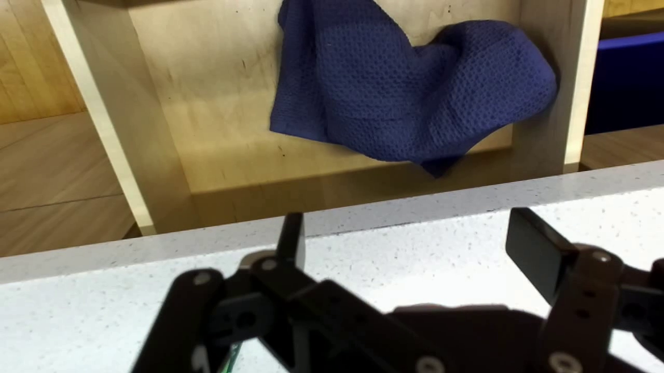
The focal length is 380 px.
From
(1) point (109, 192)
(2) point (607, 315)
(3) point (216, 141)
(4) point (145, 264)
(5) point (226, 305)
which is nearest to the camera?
(2) point (607, 315)

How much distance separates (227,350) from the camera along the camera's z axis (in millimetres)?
113

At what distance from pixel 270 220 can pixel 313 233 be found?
42mm

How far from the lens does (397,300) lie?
0.921 ft

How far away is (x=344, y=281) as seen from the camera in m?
0.272

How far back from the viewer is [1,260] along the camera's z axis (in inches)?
11.35

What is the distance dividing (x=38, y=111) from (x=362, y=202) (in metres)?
1.113

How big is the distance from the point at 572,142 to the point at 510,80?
0.071 metres

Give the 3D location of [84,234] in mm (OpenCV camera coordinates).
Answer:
(-240, 46, 365)

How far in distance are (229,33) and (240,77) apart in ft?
0.129

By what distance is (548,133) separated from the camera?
0.325m

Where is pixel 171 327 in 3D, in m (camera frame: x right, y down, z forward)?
(-0.038, 0.033, 0.090)

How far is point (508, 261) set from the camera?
10.75 inches

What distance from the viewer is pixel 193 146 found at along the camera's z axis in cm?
38.7

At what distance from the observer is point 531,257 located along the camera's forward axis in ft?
0.466

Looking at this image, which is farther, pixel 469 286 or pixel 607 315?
pixel 469 286

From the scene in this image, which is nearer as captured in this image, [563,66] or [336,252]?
[336,252]

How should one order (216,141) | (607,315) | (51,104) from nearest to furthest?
(607,315), (216,141), (51,104)

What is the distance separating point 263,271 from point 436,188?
305 millimetres

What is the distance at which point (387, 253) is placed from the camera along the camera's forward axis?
0.870 feet

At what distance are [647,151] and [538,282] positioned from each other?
338mm

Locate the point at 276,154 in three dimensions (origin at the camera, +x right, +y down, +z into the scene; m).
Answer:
(-0.060, -0.034, 0.396)

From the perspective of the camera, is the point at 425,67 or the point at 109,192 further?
the point at 109,192
